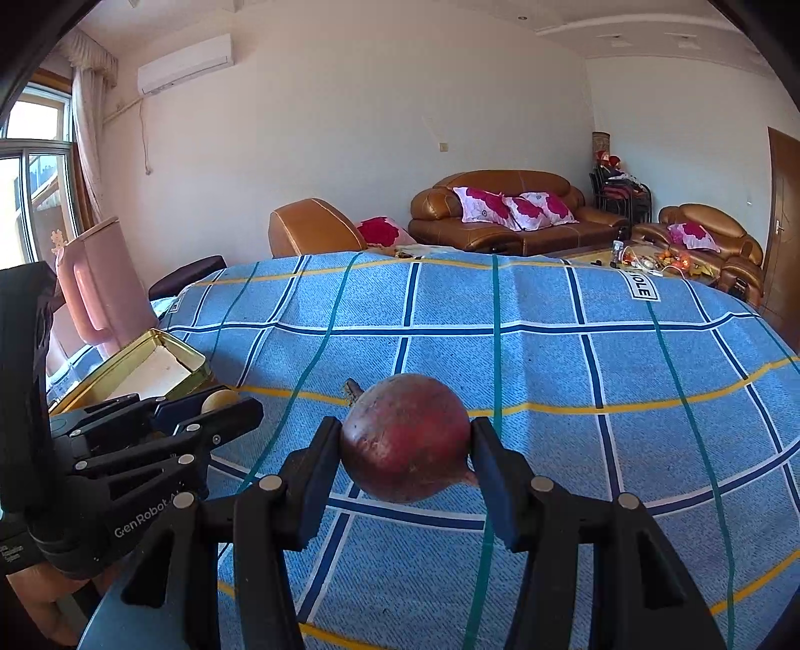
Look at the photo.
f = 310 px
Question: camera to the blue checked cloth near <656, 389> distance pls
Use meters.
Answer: Around 0.172 m.

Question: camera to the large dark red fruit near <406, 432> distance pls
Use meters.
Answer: Around 0.096 m.

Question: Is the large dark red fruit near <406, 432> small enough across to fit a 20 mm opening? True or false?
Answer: False.

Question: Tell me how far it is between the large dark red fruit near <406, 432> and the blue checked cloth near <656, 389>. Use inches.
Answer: It's about 8.1 in.

